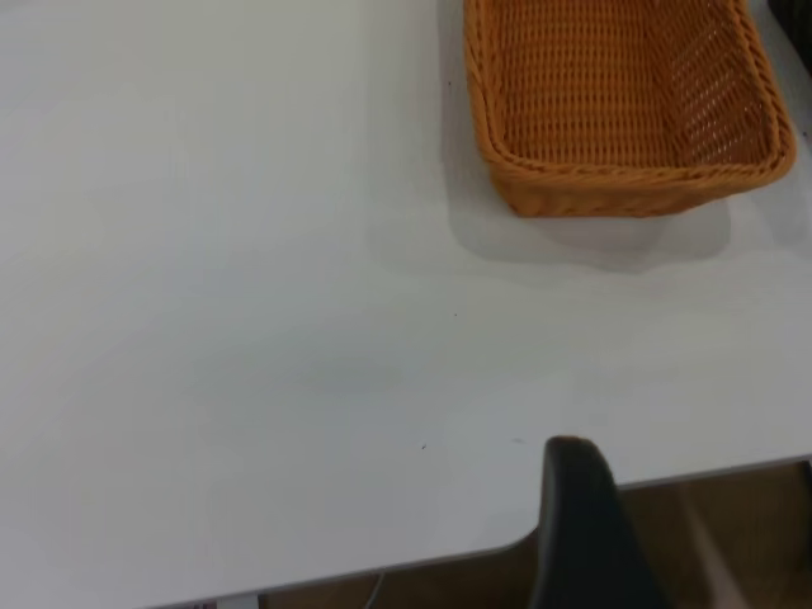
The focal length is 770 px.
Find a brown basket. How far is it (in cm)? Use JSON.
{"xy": [638, 108], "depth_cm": 59.1}
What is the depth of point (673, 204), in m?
0.512
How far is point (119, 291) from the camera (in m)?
0.510
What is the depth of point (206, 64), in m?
0.599
